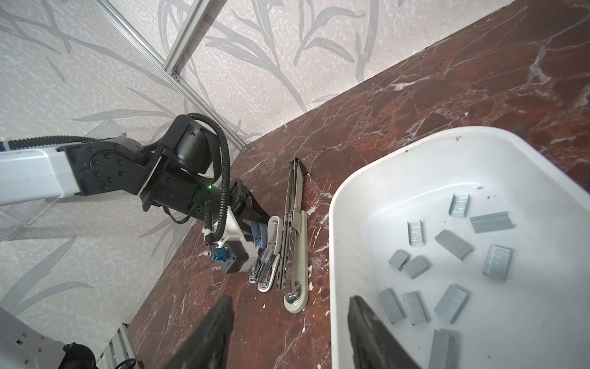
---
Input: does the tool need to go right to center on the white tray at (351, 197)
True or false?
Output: true
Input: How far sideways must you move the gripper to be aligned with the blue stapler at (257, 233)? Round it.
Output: left by 5 centimeters
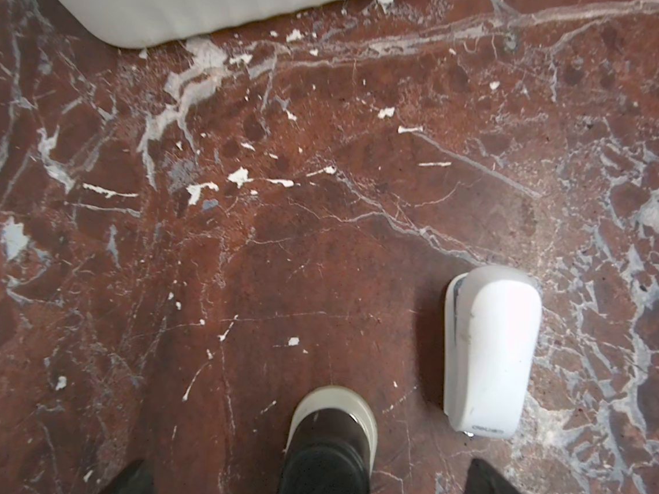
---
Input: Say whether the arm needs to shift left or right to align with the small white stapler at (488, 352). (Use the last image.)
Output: right
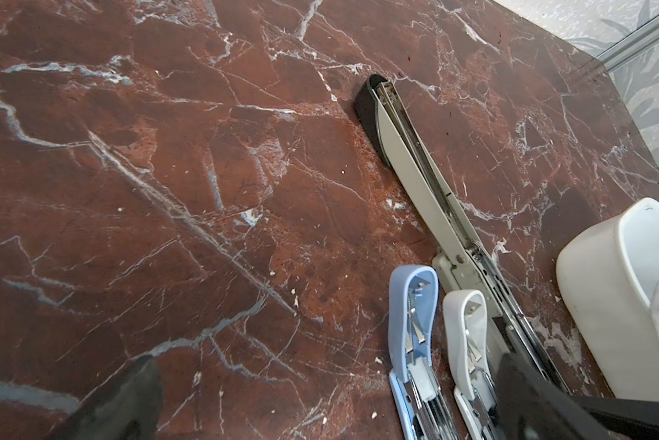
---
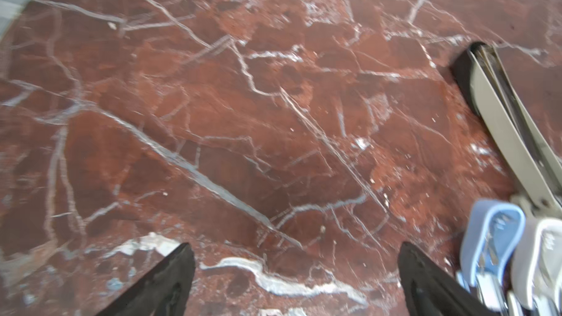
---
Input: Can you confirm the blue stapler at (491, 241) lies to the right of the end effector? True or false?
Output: true
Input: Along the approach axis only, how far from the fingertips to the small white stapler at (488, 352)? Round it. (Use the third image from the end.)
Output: 5 centimeters
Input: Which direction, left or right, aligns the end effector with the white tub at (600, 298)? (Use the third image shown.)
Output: right
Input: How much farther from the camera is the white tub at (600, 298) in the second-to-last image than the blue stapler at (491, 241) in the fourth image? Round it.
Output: 12 centimeters
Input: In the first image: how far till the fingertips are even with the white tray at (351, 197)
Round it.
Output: 16 centimeters
